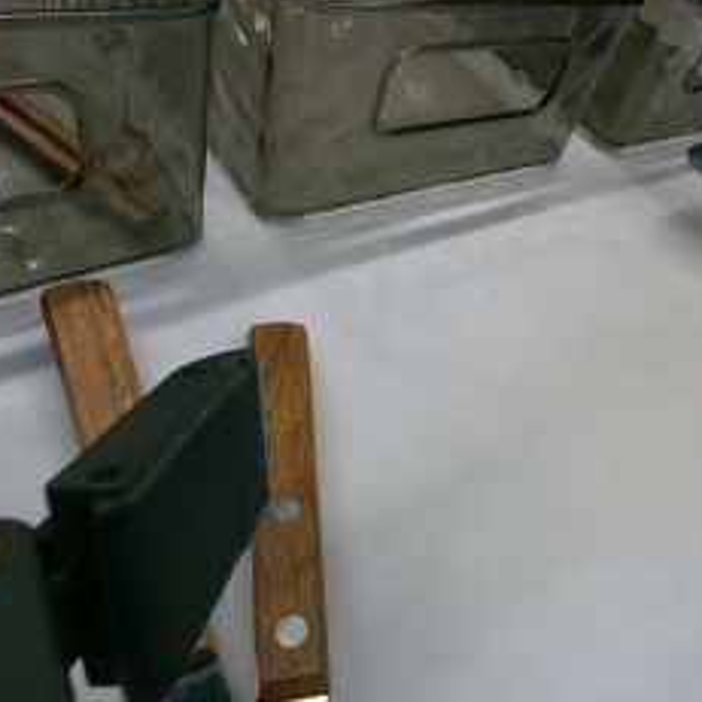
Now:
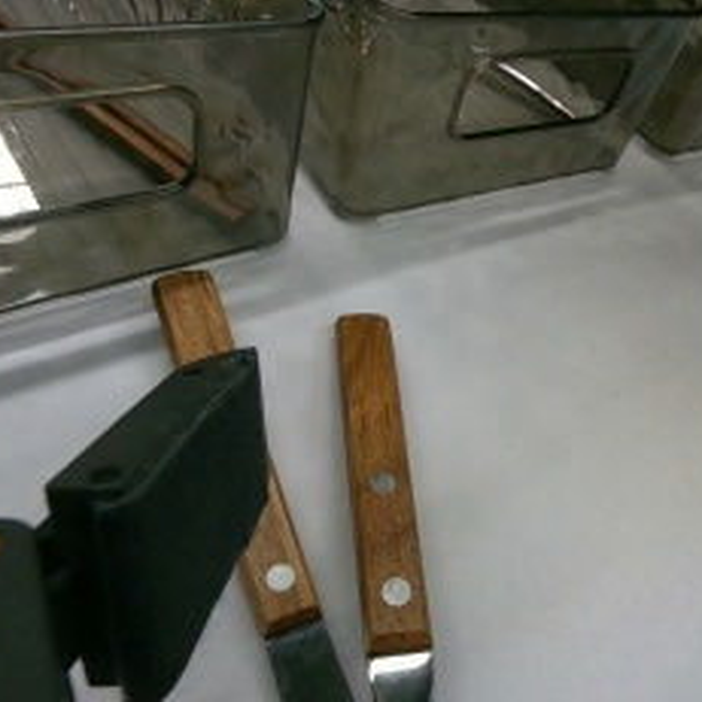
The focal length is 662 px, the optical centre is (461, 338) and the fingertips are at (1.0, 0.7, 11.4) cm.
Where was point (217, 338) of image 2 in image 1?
[111, 354]
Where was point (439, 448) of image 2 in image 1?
[356, 466]
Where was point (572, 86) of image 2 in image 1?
[515, 76]
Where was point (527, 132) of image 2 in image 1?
[460, 125]
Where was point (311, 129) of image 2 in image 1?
[226, 124]
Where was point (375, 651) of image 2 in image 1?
[263, 698]
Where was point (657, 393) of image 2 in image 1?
[596, 398]
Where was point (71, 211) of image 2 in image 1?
out of view
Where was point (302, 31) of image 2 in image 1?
[197, 20]
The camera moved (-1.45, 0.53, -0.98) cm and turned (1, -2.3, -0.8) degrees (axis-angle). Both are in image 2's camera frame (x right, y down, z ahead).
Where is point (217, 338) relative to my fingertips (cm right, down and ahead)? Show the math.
Match in image 1: (111, 354)
Lens distortion: small
Corrected for the turn = (111, 354) rotated by (-1, 2.3, 0.8) degrees = (144, 361)
Disparity in x = 144 - 217 = -73 px
Pixels from centre = 144 - 461 = -317 px
Depth = (focal length × move right - pixels from centre × move ahead) / disparity = (662 × (-1.45) - (-317) × (-0.98)) / (-73) = (-959.9 - 310.66) / (-73) = -1270.56 / (-73) = 17.4 cm
Right of the camera = (x - centre x) × depth / focal length = (217 - 461) × 17.4 / 662 = -6.4 cm
Down from the camera = (y - centre y) × depth / focal length = (338 - 338) × 17.4 / 662 = 0.0 cm
From the fingertips = (right, down, depth) - fingertips = (-6.4, 0.0, 17.4) - (1.0, 0.7, 11.4) = (-7.4, -0.7, 6.0) cm
Would closing now pinch that exact spot? no
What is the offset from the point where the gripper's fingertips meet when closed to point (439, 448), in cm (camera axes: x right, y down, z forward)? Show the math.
Match in image 1: (356, 466)
Lens distortion: small
Corrected for the turn = (356, 466) rotated by (-1, 2.3, 0.8) degrees = (381, 476)
Disparity in x = 381 - 439 = -58 px
Pixels from centre = 381 - 461 = -80 px
Depth = (focal length × move right - pixels from centre × move ahead) / disparity = (662 × (-1.45) - (-80) × (-0.98)) / (-58) = (-959.9 - 78.4) / (-58) = -1038.3 / (-58) = 17.9 cm
Right of the camera = (x - centre x) × depth / focal length = (439 - 461) × 17.9 / 662 = -0.6 cm
Down from the camera = (y - centre y) × depth / focal length = (448 - 338) × 17.9 / 662 = 3.0 cm
From the fingertips = (right, down, depth) - fingertips = (-0.6, 3.0, 17.9) - (1.0, 0.7, 11.4) = (-1.6, 2.3, 6.5) cm
Would closing now pinch that exact spot? no
